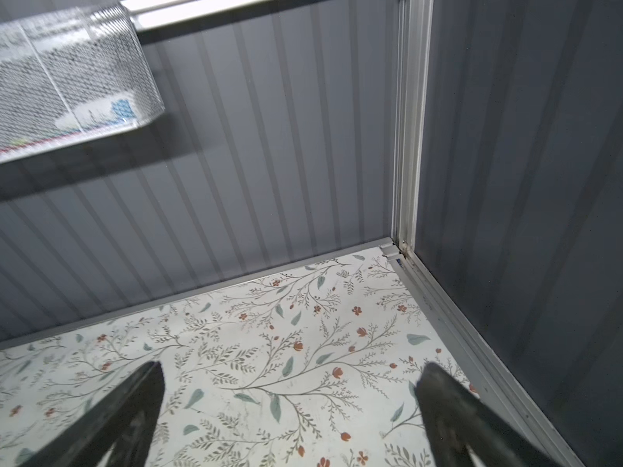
Given the point at (244, 312) and the point at (359, 231), the farther one from the lens is the point at (359, 231).
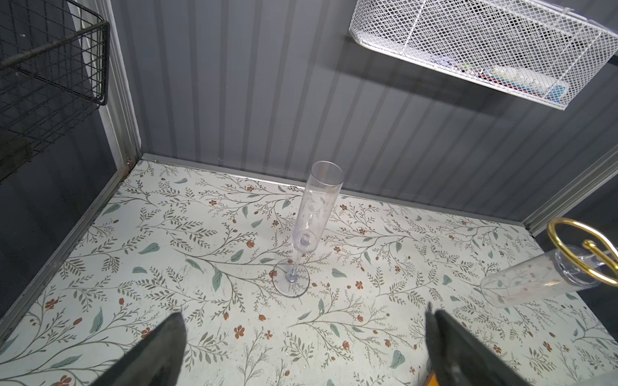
Given the point at (160, 14) and the point at (119, 99), the farther one from the lens is the point at (119, 99).
